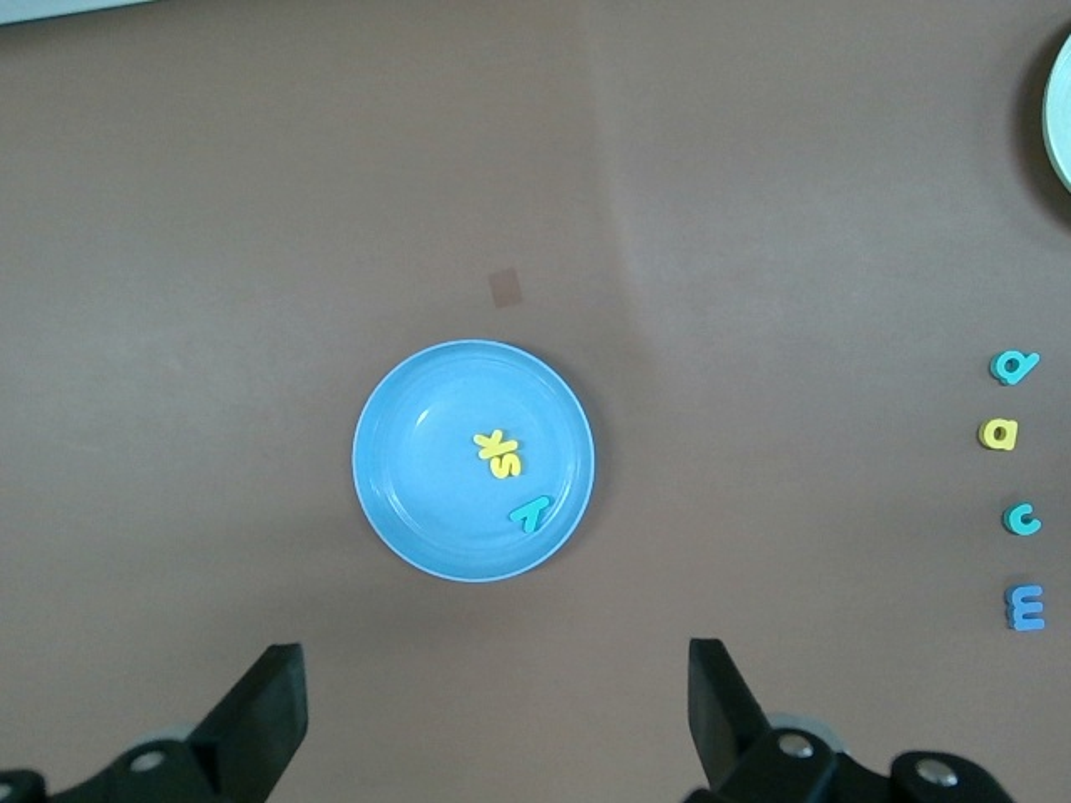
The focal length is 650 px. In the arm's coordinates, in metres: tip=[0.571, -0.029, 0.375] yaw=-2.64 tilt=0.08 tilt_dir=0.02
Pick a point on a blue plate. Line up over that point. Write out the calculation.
Blue plate: pixel (404, 485)
Where the gripper would land: (560, 459)
Offset right in the image ≈ -0.132 m
Offset up in the image ≈ -0.021 m
Image right, in the arm's axes = (cos(yaw), sin(yaw)) = (cos(-2.64), sin(-2.64)) = (-0.877, -0.481)
Image up, in the arm's axes = (-sin(yaw), cos(yaw)) = (0.481, -0.877)
Move = offset right × image right + offset up × image up = -0.132 × (-0.877, -0.481) + (-0.021) × (0.481, -0.877) = (0.106, 0.082) m
Goal = tip + move = (0.571, -0.029) + (0.106, 0.082) = (0.677, 0.053) m
Length of the move = √(0.106² + 0.082²) = 0.134 m
Already lined up (within 0.02 m)? 0.134 ≥ 0.02, so no
